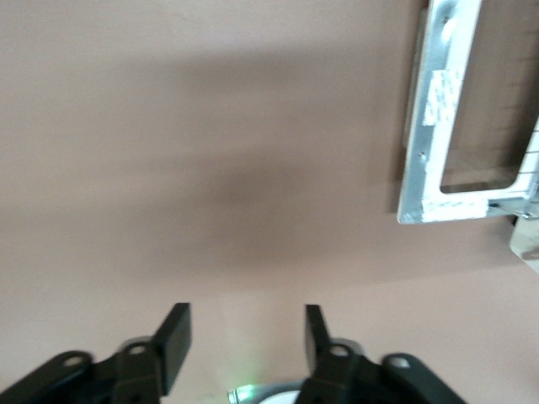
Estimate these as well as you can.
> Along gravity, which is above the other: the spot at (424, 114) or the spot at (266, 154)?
the spot at (424, 114)
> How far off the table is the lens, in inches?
13.0 inches
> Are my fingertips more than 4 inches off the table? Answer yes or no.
yes
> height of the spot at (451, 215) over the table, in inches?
1.6 inches
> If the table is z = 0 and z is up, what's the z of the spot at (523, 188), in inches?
1.5 inches
